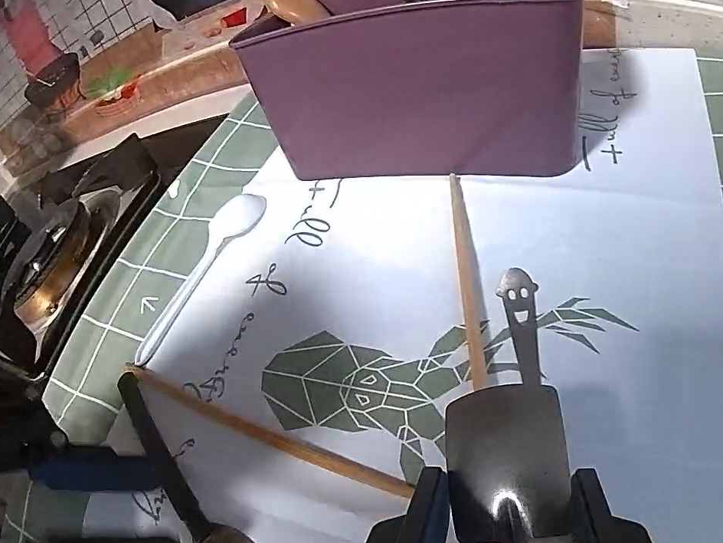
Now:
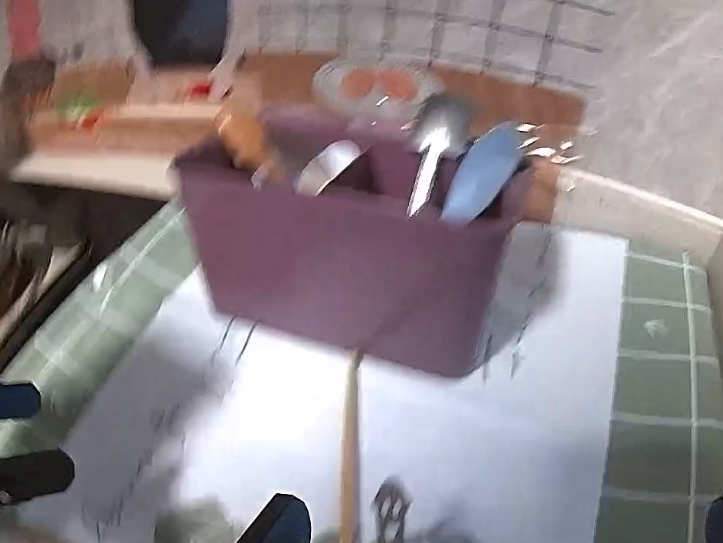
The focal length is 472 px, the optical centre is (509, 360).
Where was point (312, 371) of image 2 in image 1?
[410, 193]
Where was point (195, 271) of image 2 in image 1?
[271, 153]
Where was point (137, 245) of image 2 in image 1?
[208, 151]
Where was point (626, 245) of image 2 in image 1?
[694, 52]
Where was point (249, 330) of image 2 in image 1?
[337, 183]
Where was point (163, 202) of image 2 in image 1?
[224, 116]
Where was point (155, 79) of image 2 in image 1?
[185, 28]
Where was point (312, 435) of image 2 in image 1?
[420, 247]
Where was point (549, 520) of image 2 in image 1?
[683, 283]
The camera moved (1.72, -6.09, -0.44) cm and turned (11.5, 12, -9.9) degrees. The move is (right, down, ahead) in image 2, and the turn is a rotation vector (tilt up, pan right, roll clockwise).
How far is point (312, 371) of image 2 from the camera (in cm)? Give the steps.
In image 1: (410, 193)
Lens distortion: too large to triangulate
Depth: about 25.1 cm
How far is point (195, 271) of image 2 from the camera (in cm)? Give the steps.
In image 1: (271, 153)
Lens distortion: too large to triangulate
Depth: about 28.1 cm
